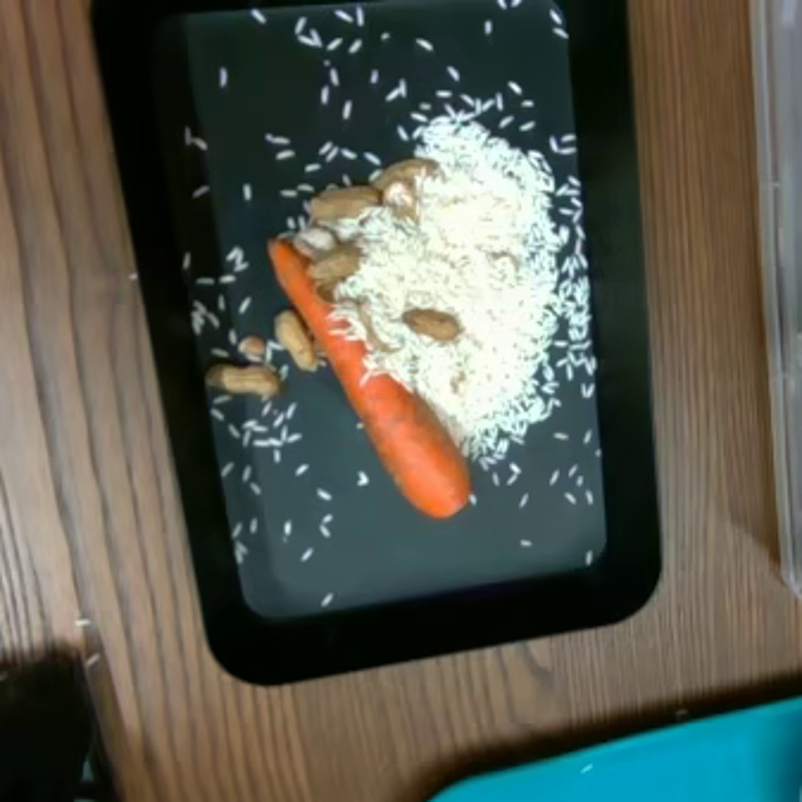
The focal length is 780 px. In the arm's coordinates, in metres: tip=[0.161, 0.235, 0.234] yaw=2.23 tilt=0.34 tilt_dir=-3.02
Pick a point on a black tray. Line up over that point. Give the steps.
Black tray: at (415, 586)
Going straight down, the gripper lands at: (353, 418)
Gap right in the picture ≈ 0.027 m
Gap up in the picture ≈ -0.076 m
Picture right, in the arm's axes = (cos(yaw), sin(yaw)) = (cos(2.23), sin(2.23)) = (-0.612, 0.790)
Picture up, in the arm's axes = (-sin(yaw), cos(yaw)) = (-0.790, -0.612)
Move = gap right × picture right + gap up × picture up = 0.027 × (-0.612, 0.790) + (-0.076) × (-0.790, -0.612) = (0.044, 0.068) m
Goal = tip + move = (0.161, 0.235) + (0.044, 0.068) = (0.205, 0.303) m
Length of the move = √(0.044² + 0.068²) = 0.081 m
Lined up to begin with (within 0.02 m)? 0.081 ≥ 0.02, so no
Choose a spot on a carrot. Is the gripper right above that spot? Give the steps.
Carrot: at (420, 455)
Going straight down, the gripper lands at: (353, 418)
Gap right in the picture ≈ 0.026 m
Gap up in the picture ≈ -0.012 m
Picture right, in the arm's axes = (cos(yaw), sin(yaw)) = (cos(2.23), sin(2.23)) = (-0.612, 0.790)
Picture up, in the arm's axes = (-sin(yaw), cos(yaw)) = (-0.790, -0.612)
Move = gap right × picture right + gap up × picture up = 0.026 × (-0.612, 0.790) + (-0.012) × (-0.790, -0.612) = (-0.006, 0.028) m
Goal = tip + move = (0.161, 0.235) + (-0.006, 0.028) = (0.155, 0.263) m
Length of the move = √((-0.006)² + 0.028²) = 0.029 m
Lined up (within 0.02 m)? 0.029 ≥ 0.02, so no
